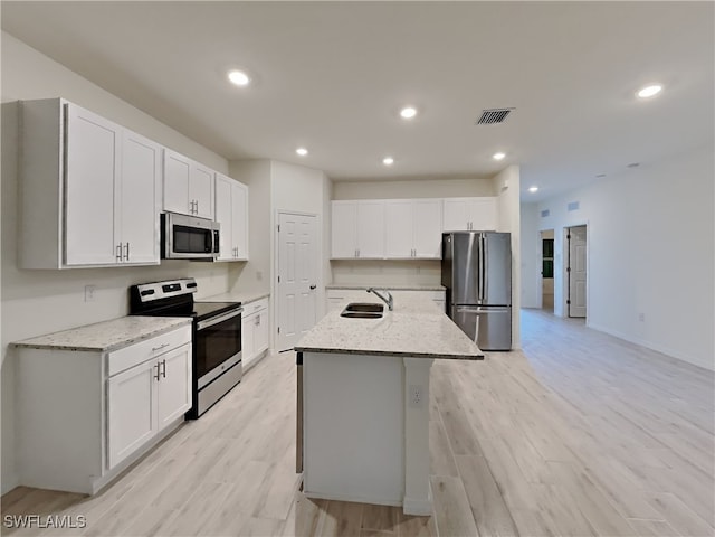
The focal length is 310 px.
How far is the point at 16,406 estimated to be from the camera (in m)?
1.88

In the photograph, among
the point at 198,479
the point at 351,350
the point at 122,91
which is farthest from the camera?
the point at 122,91

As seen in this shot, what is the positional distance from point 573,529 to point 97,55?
400cm

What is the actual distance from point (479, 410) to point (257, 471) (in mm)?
1943

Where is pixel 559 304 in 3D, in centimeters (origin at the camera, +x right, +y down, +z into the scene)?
(466, 84, 722)

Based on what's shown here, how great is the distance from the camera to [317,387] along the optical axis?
1815mm

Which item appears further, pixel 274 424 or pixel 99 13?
pixel 274 424

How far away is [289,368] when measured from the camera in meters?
3.89

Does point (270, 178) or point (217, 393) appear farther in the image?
point (270, 178)

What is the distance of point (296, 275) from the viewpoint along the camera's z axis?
464 cm

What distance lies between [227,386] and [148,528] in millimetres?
1582

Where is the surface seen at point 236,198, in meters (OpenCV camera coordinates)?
(-1.56, -0.90, 4.01)

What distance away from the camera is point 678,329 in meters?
4.23

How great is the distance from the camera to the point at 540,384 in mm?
3412

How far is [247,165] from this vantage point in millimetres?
4395

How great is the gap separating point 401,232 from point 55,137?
4242mm

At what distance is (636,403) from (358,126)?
385 centimetres

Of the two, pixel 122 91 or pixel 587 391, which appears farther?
pixel 587 391

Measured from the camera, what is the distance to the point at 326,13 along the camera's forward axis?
1753 mm

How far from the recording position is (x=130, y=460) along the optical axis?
2098 millimetres

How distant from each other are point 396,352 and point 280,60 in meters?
2.08

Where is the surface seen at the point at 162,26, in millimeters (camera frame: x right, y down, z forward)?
(-1147, -1423, 1839)

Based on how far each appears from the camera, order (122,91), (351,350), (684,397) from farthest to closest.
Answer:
(684,397)
(122,91)
(351,350)
